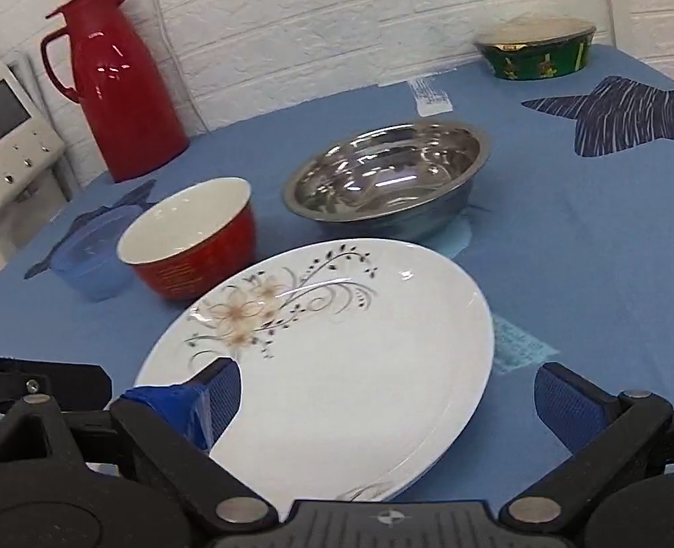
Can you measure the spot at pixel (172, 402) to the red thermos at (116, 88)? Don't guess: give "not visible" if it isn't shown.
Straight line: 69.2 cm.
Depth of the green bowl from the viewer? Don't guess: give "not visible" if it isn't shown.
It's 50.7 cm away.
Check whether the distance from the camera to the spot at pixel (211, 16) exceeds 30 cm. Return a boolean.
true
